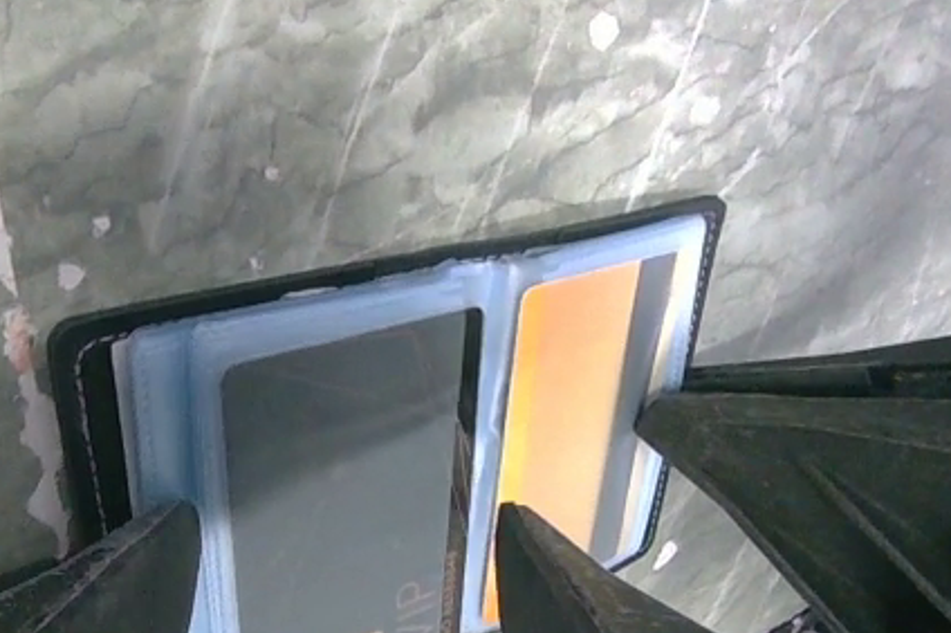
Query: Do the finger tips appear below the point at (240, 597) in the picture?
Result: no
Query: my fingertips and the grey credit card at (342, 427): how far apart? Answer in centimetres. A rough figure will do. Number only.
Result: 2
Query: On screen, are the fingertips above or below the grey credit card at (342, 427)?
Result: below
